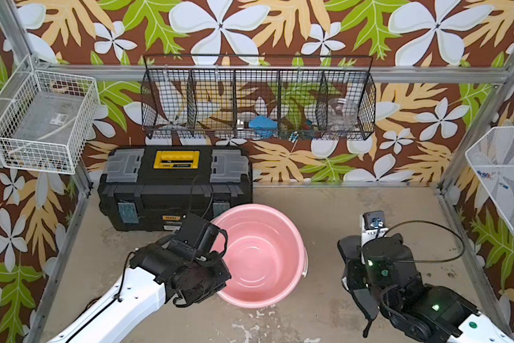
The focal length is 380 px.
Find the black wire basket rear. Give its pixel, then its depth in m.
(202, 95), 0.987 m
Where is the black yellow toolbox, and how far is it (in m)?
(145, 188), 0.983 m
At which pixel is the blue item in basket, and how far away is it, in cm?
(264, 126), 96.2 cm
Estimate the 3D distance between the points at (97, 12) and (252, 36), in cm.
35.5
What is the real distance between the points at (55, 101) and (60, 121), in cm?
11.5
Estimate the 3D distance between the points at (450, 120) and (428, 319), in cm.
79.0
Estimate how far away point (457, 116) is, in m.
1.074
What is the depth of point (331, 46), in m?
0.918
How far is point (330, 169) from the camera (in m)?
1.235
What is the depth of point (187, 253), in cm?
61.8
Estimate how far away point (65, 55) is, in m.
0.933
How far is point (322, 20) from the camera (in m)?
0.865
